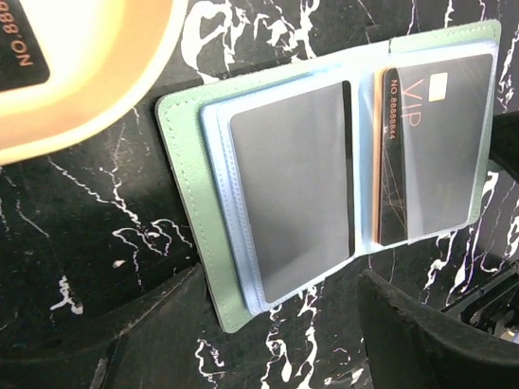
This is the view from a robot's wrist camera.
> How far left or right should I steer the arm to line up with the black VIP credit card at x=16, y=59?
0.064 metres to the left
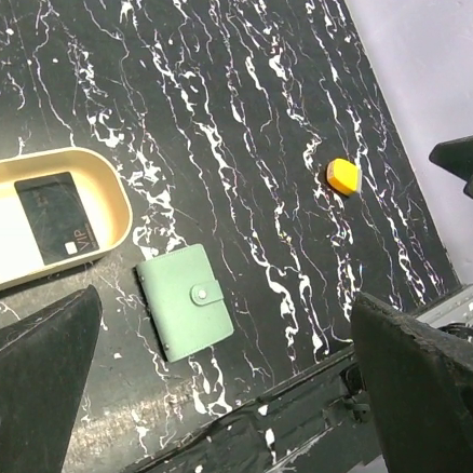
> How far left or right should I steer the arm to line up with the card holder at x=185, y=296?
0.044 metres to the left
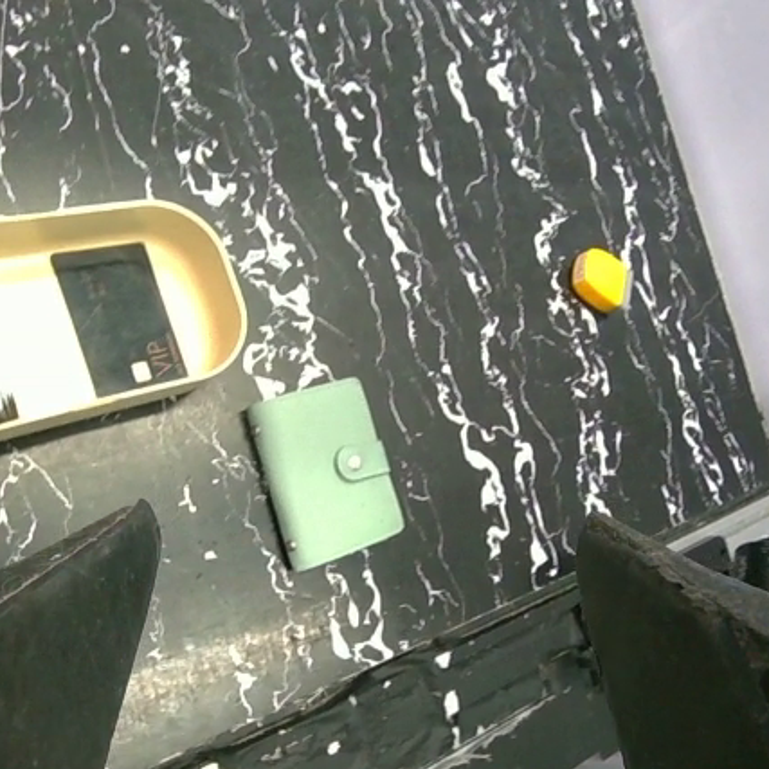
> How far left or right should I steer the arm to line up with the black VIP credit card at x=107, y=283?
0.150 metres to the left
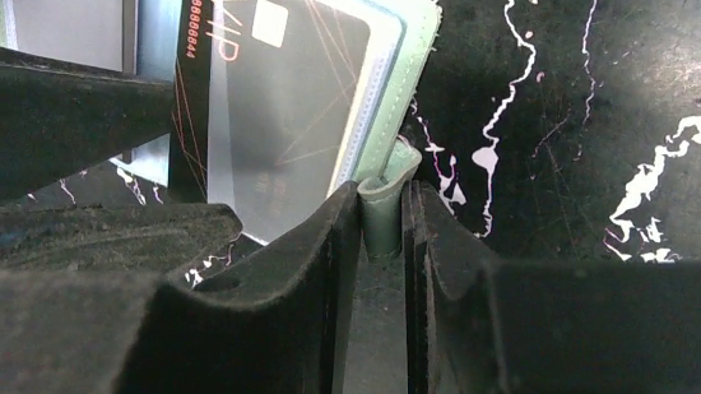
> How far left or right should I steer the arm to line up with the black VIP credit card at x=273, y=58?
0.030 metres to the left
